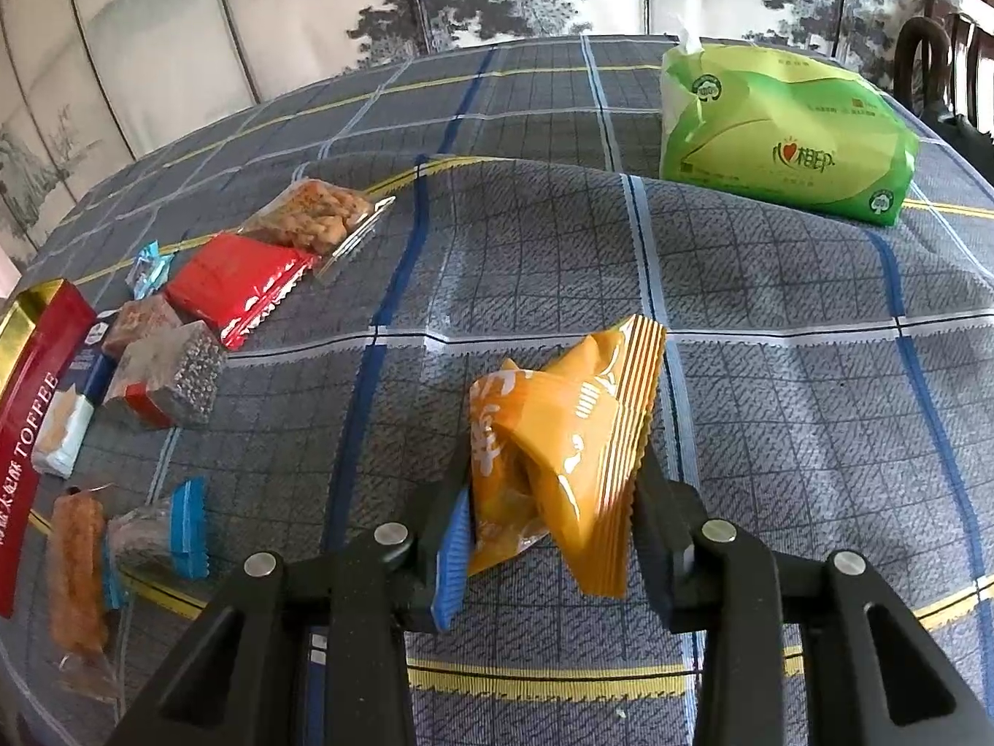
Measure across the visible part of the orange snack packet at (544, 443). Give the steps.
Actual span: about 3.8 cm
Edge pixels: (470, 431), (641, 459)
Apparent span = sqrt((641 - 470)^2 + (459 - 431)^2) = 173 px
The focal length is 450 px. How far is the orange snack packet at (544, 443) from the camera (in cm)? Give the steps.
Distance = focal length * actual span / apparent span = 450 * 3.8 / 173 = 9.9 cm
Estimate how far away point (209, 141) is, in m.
0.41
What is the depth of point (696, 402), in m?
0.14
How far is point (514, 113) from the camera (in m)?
0.29
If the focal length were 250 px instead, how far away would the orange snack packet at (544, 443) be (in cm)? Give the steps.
Distance = focal length * actual span / apparent span = 250 * 3.8 / 173 = 5.5 cm
